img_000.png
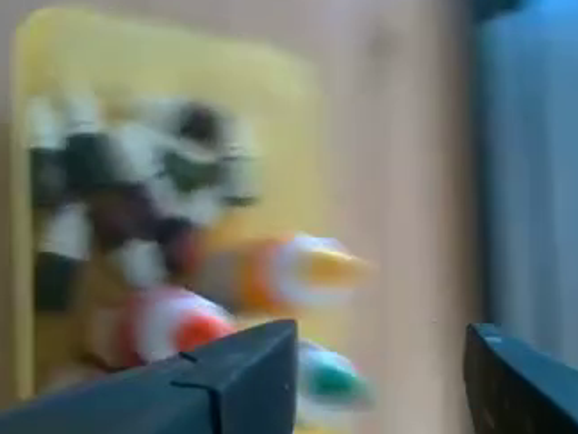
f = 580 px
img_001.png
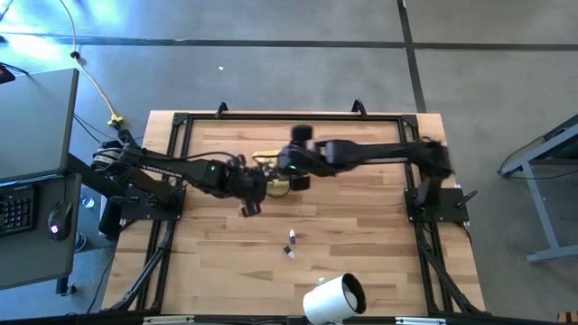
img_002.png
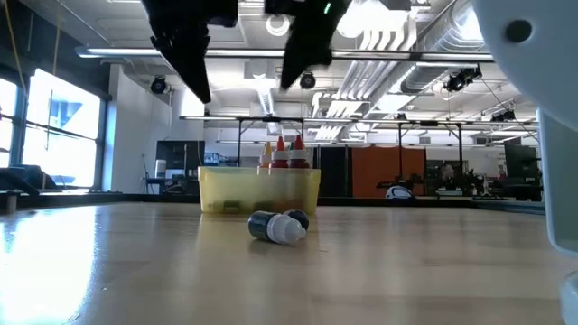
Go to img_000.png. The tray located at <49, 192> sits 19.1 cm from the gripper's fingertips.
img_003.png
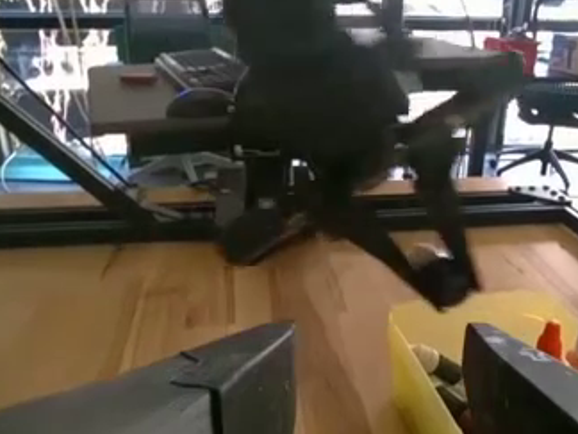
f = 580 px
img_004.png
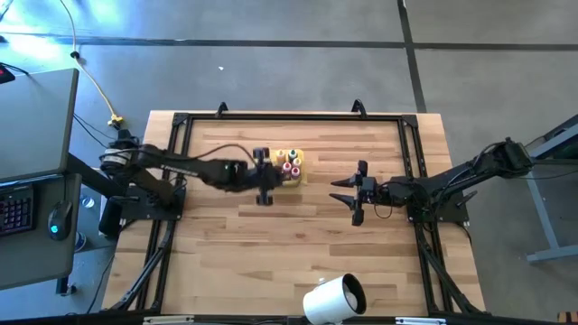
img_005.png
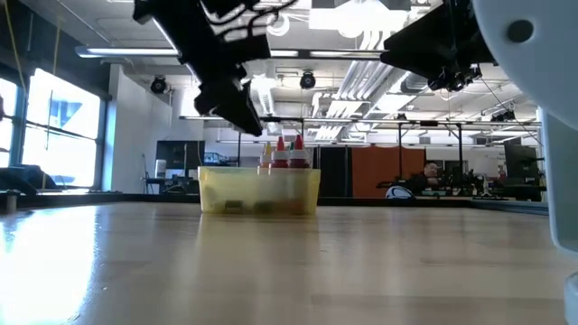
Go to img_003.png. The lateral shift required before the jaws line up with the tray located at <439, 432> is 4.8 cm to the right.
